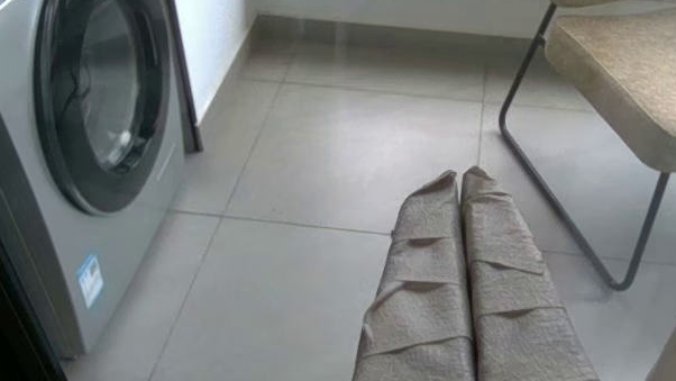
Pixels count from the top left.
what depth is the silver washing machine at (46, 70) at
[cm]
110.4 centimetres.

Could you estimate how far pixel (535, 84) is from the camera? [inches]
79.5 inches.

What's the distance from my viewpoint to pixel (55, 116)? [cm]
113.1 centimetres or so.

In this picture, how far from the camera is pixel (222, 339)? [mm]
I'd estimate 1431 millimetres.

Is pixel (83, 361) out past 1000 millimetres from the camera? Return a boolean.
true

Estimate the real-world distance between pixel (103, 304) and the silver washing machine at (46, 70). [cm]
That's roughly 49.0 centimetres.

